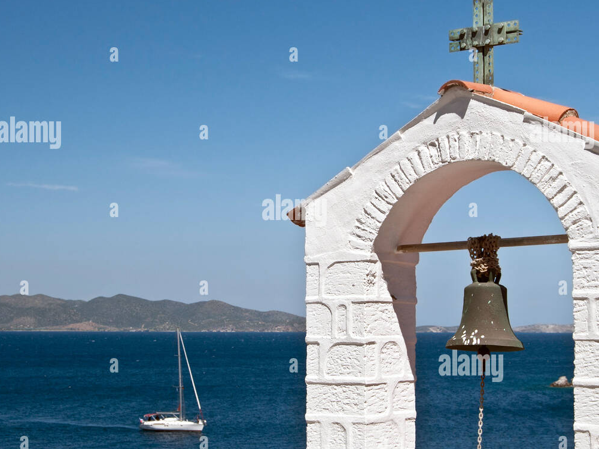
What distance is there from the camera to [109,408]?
257 feet

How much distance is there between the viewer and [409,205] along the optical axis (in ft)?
21.0

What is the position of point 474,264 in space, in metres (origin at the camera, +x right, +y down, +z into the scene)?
(1.23, 0.28, 6.14)

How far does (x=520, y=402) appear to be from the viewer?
252 feet

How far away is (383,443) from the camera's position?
6170 mm

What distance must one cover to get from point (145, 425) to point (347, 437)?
61375 mm

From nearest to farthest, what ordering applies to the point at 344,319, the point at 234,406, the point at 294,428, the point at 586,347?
the point at 586,347 → the point at 344,319 → the point at 294,428 → the point at 234,406

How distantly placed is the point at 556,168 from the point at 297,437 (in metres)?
57.3

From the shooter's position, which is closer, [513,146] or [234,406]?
[513,146]

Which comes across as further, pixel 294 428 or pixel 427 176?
pixel 294 428

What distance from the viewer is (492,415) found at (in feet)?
225

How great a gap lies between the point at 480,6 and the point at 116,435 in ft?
202

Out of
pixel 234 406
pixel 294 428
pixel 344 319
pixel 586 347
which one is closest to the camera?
pixel 586 347

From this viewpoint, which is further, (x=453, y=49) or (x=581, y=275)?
(x=453, y=49)

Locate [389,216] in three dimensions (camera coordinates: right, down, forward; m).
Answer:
(0.64, -0.06, 6.28)

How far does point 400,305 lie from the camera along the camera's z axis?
21.4 ft

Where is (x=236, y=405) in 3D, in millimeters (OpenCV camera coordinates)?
(-5725, 16369, 78521)

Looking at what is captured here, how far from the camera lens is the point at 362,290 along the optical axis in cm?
616

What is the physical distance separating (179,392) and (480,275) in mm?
62067

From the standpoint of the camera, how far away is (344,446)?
6.09m

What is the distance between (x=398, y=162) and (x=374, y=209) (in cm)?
37

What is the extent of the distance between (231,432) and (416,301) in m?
59.2

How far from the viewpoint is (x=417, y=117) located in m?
5.99
